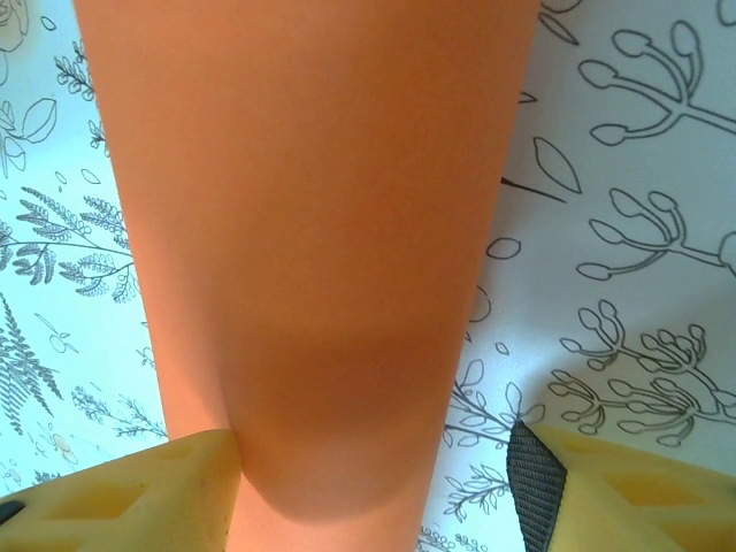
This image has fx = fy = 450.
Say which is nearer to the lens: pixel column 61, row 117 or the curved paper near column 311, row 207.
curved paper near column 311, row 207
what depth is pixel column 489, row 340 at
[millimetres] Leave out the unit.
92
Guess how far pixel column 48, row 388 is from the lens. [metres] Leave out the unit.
0.187
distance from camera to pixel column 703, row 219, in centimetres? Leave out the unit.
6.8
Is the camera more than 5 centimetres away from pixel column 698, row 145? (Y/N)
Y
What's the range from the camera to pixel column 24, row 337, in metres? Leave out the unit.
0.178
